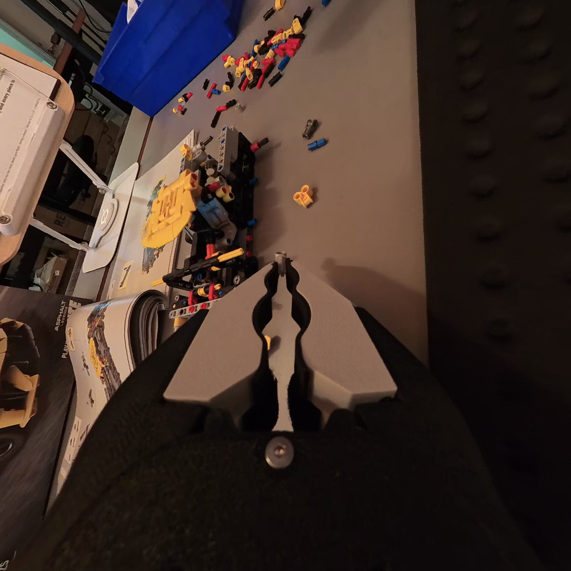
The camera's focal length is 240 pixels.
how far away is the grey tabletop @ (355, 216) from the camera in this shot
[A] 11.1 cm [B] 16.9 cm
B

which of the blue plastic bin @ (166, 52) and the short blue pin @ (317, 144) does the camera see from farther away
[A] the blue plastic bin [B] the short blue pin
A

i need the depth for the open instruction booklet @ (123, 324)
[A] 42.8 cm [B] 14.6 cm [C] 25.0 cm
C

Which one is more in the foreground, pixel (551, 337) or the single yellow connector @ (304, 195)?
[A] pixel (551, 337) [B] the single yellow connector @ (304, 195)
A

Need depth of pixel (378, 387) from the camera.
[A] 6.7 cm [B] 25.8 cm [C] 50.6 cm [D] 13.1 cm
A

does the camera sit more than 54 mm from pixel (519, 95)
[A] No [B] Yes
B

